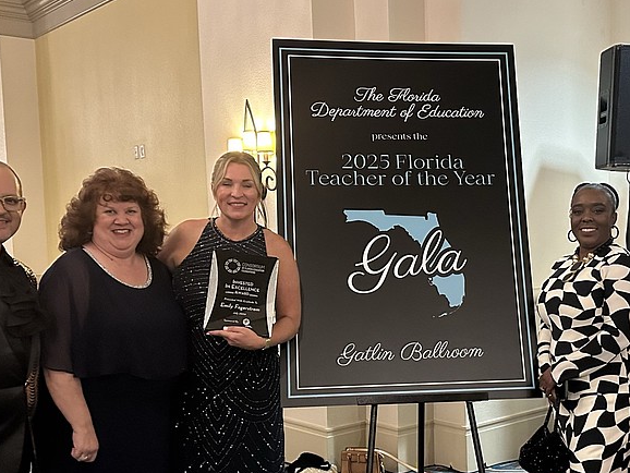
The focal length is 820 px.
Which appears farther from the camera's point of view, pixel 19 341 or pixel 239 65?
pixel 239 65

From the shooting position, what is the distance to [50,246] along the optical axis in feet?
30.2

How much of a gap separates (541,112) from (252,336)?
3064mm

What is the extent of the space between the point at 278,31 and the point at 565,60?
182 cm

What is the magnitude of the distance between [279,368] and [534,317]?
90 centimetres

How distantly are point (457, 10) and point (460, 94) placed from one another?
1.93 m

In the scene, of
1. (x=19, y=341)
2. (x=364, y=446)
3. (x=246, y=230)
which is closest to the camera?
(x=19, y=341)

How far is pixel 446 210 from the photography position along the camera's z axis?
2.87m

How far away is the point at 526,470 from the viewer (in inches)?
183

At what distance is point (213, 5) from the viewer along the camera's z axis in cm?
571

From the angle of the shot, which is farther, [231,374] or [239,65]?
[239,65]

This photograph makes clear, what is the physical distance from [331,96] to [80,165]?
606 centimetres

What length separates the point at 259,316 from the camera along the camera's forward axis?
277cm

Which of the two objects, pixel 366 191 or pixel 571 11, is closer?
pixel 366 191

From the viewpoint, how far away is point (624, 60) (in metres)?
4.52

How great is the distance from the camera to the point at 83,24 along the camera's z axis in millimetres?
8304

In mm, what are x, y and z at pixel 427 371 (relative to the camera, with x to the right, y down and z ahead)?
(382, 456, 2746)

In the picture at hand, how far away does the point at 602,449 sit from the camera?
2655mm

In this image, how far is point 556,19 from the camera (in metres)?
5.22

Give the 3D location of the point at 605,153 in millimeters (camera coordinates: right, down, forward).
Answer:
(1661, -480, 4614)

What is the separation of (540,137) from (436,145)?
236 centimetres

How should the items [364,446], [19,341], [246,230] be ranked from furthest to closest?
[364,446]
[246,230]
[19,341]

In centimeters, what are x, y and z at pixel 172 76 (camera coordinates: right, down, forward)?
(-112, -127, 696)
